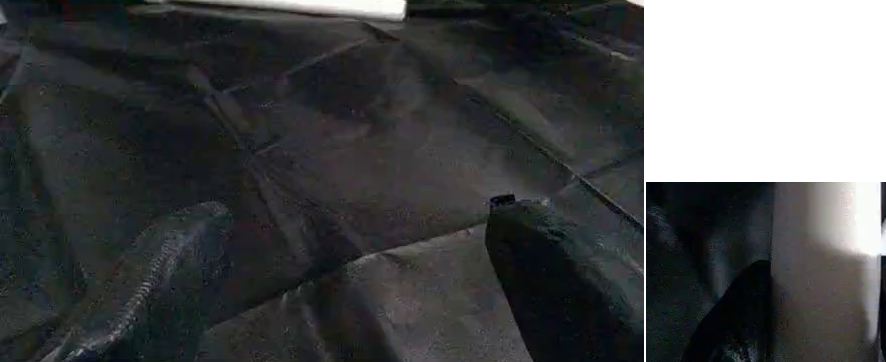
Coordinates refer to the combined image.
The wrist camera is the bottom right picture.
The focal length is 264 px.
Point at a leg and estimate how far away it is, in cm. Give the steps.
Position in the image: (828, 220)
Opposite edges: (772, 246), (880, 247)
Size in pixels = √((880 - 772)² + (247 - 246)²) = 108 px
Actual size ≈ 3.7 cm
Depth = focal length × actual size / size in pixels = 264 × 3.7 / 108 = 9.0 cm
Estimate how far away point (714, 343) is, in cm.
6.3
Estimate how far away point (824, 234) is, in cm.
8.3
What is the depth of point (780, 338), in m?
0.086
